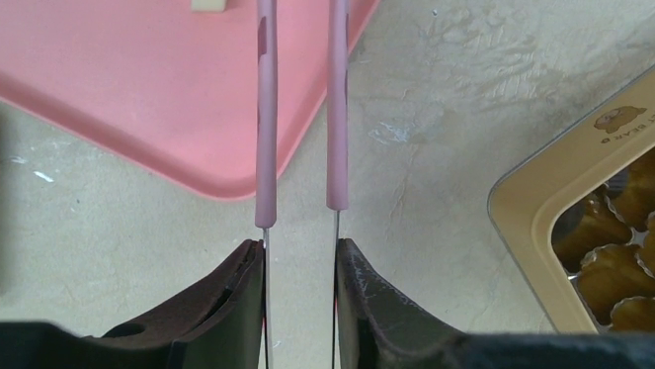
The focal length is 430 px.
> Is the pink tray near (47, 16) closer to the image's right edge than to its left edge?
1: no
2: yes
1
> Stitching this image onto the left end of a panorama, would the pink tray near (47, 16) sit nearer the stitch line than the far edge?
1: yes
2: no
2
